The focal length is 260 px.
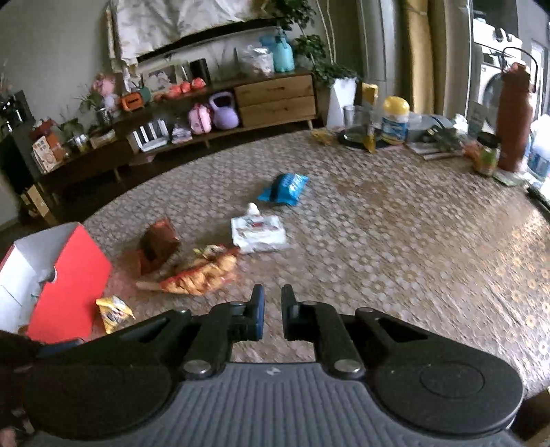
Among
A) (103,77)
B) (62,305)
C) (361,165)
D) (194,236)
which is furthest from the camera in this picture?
(103,77)

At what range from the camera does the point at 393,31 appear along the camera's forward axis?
43.99 inches

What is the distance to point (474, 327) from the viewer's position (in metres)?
0.221

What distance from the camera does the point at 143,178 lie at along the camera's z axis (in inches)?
69.08

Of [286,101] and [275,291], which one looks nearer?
[275,291]

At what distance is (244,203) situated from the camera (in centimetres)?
46.8

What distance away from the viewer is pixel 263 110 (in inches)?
61.76

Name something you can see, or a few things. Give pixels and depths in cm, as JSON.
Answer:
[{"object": "white pouch", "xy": [257, 234], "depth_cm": 34.9}]

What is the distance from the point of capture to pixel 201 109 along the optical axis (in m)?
1.567

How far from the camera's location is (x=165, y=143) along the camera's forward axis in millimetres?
1731

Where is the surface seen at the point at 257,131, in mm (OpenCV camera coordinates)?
(-109, -755, 1882)

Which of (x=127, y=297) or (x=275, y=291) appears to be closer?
(x=275, y=291)

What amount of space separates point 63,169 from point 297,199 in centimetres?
226.7

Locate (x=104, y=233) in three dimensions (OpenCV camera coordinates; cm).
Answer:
(-37.2, 0.7, 48.8)

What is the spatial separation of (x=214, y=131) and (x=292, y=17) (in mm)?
970

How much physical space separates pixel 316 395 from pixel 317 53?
1867 millimetres

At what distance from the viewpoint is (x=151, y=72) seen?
156.4 centimetres

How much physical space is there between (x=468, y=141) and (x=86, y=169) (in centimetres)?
239.4
